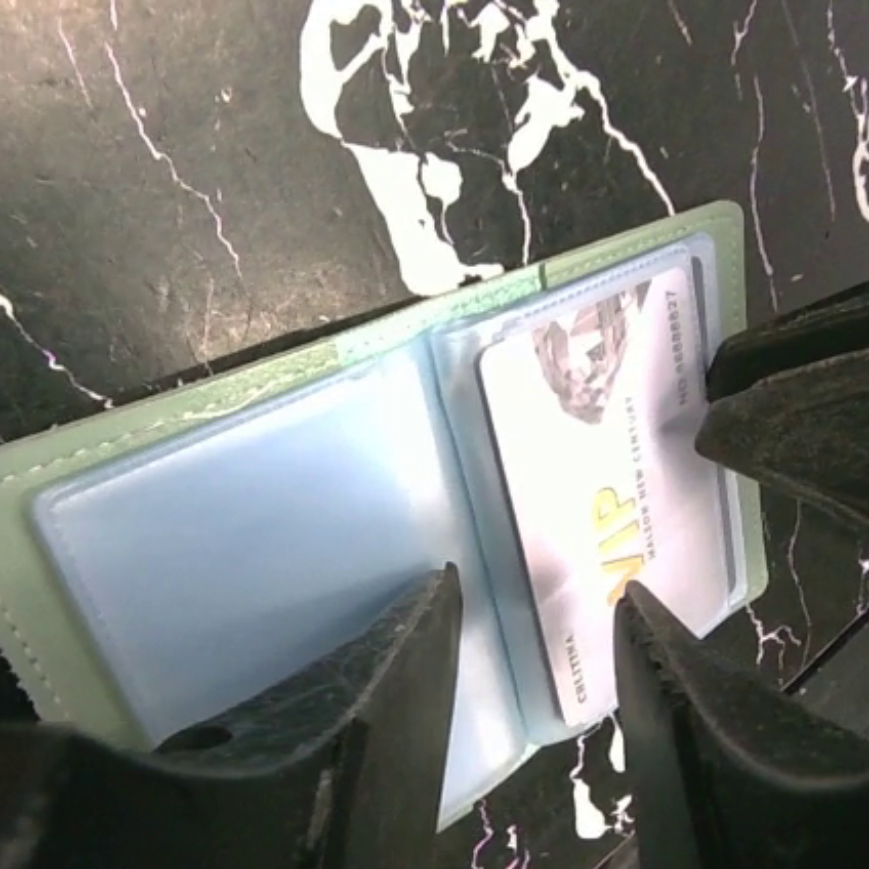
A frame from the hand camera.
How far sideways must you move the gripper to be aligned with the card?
Right 1.2 cm.
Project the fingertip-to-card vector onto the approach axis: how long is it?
Around 3.2 cm.
